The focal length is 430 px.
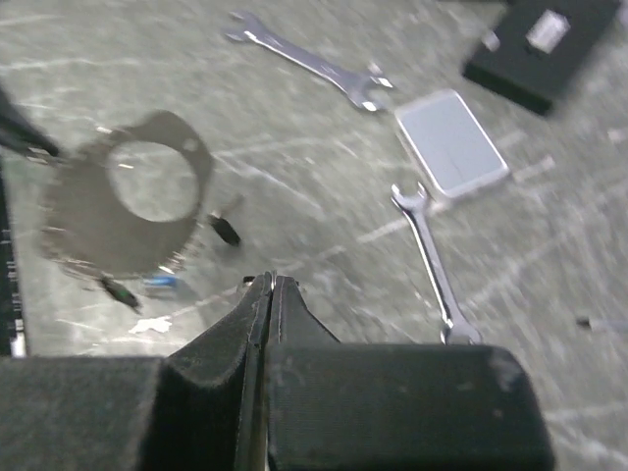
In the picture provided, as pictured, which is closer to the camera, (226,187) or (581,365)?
(581,365)

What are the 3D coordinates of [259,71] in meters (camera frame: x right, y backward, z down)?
(-0.063, -0.488, -0.190)

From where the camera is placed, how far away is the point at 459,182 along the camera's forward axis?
404 millimetres

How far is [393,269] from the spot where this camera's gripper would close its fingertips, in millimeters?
267

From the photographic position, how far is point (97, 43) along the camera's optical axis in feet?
1.697

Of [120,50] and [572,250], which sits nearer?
[572,250]

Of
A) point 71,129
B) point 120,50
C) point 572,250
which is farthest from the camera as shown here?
point 120,50

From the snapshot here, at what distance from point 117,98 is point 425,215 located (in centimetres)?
37.3

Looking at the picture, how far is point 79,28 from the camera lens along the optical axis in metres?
0.528

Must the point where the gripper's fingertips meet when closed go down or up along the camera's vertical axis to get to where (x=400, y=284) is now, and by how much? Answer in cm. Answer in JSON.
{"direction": "down", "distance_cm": 2.7}

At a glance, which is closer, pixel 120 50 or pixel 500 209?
pixel 500 209

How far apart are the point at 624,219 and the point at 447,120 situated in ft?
0.611

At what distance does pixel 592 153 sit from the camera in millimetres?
431

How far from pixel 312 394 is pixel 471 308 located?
1.259 feet

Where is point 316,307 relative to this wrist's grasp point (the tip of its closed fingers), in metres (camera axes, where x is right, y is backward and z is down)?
(0.015, -0.244, 0.048)

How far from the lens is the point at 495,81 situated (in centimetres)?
44.8

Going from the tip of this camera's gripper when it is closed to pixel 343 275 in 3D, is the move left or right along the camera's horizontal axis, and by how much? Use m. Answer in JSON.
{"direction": "right", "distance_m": 0.041}

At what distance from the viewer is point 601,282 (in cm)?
38.8

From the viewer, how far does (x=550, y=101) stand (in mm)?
425

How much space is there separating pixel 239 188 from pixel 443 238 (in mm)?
207

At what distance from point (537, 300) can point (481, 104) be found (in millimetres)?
210

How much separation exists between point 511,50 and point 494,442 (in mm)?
504

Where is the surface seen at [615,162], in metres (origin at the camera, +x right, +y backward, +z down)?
(0.295, -0.427, -0.071)

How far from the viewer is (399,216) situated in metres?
0.419

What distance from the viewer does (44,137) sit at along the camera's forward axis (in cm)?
19.8

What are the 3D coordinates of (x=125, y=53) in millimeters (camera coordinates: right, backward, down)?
(-233, -509, -224)

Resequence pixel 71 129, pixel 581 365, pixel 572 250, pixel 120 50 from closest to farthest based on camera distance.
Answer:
pixel 581 365, pixel 572 250, pixel 71 129, pixel 120 50
